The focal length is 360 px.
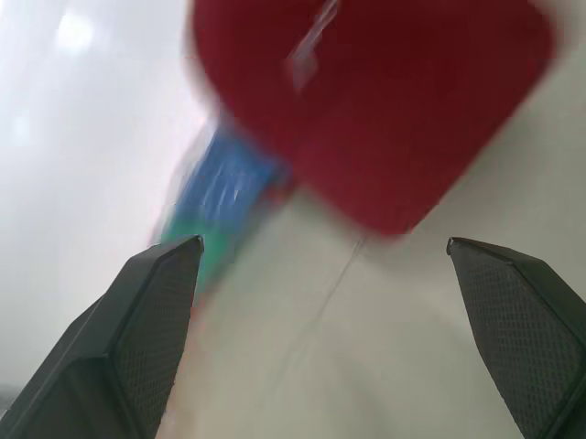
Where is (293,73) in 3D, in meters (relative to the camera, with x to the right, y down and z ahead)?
(0.000, -0.094, 0.229)

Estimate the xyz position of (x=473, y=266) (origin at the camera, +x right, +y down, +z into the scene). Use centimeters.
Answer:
(4.6, 1.2, 9.1)

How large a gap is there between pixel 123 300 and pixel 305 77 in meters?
0.199

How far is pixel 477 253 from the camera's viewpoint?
0.090 metres

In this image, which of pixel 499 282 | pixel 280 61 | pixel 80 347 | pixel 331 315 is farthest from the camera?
pixel 331 315

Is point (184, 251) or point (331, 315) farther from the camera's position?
point (331, 315)

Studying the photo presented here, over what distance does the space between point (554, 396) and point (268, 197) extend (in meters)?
0.437

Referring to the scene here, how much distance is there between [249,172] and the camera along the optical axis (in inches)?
17.34

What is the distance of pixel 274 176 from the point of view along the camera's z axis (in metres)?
0.455

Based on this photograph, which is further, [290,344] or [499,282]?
[290,344]

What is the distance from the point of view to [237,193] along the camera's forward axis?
46.1 cm

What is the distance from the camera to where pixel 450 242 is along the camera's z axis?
106mm

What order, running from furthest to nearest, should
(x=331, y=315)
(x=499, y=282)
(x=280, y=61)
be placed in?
(x=331, y=315) → (x=280, y=61) → (x=499, y=282)

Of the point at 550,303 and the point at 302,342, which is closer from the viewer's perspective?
the point at 550,303

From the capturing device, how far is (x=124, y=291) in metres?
0.066

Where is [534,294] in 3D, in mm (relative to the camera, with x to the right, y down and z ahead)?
(46, 14, 68)

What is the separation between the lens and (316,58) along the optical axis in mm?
221

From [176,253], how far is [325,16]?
0.183m

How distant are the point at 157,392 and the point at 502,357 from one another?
73 millimetres

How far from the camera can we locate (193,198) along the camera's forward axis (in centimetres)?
47.2

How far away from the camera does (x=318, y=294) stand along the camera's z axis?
352 millimetres

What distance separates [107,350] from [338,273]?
29.5cm

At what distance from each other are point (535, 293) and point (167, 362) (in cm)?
7.4
